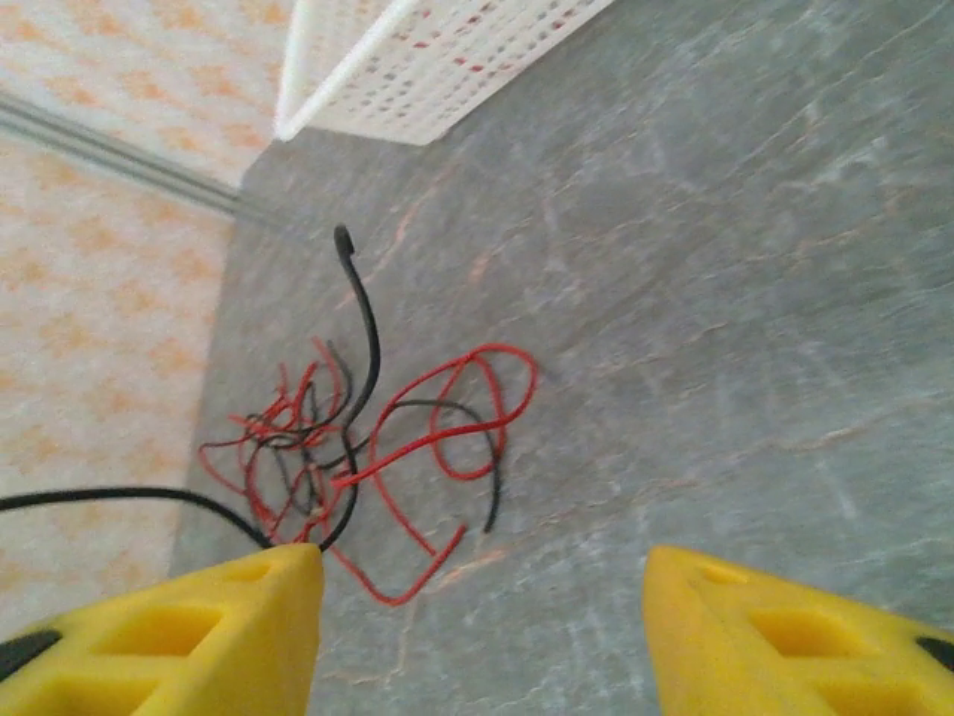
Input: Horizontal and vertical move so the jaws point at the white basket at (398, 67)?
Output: 0.049 meters left, 0.074 meters up.
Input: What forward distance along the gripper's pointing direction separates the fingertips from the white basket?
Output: 0.303 meters.
